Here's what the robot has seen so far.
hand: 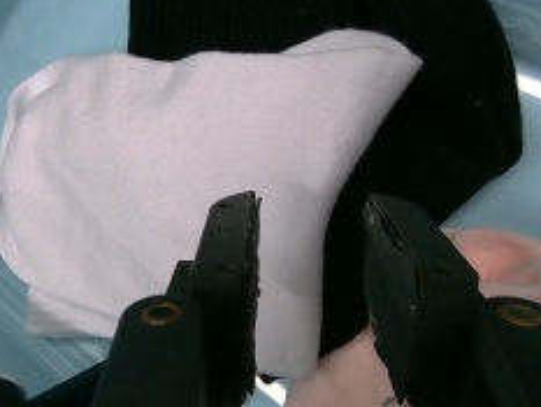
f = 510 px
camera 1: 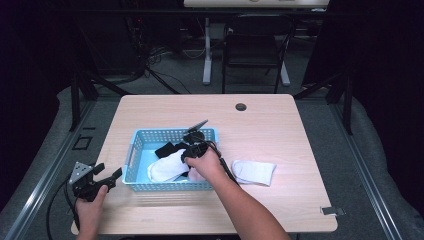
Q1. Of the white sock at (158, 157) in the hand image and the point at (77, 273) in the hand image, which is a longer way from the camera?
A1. the point at (77, 273) in the hand image

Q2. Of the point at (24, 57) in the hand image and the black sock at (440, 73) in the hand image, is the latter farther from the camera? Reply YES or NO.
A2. NO

